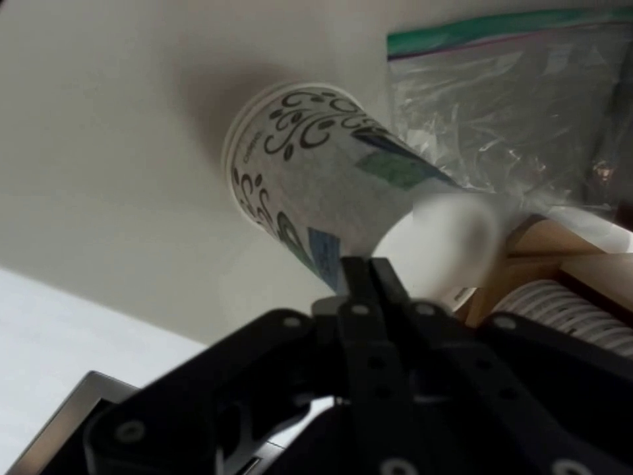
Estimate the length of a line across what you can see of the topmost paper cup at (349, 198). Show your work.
Real span ≈ 15.0 cm
Edge pixels: (239, 115), (472, 291)
Span in the image = √((472 − 239)² + (291 − 115)²) = 292 px
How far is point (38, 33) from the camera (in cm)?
23.1
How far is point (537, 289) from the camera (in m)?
0.359
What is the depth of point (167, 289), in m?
0.311
